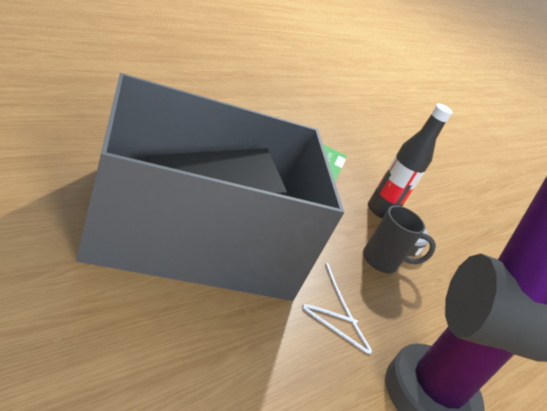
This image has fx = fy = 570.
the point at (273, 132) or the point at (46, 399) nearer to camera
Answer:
The nearer one is the point at (46, 399).
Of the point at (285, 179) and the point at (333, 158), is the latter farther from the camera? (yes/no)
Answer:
yes
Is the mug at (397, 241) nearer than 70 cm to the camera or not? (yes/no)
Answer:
no
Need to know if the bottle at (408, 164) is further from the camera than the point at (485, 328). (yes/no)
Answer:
yes
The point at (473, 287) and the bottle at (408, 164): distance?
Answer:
Just about 39.4 cm.
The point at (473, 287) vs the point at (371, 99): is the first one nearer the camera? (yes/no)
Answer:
yes
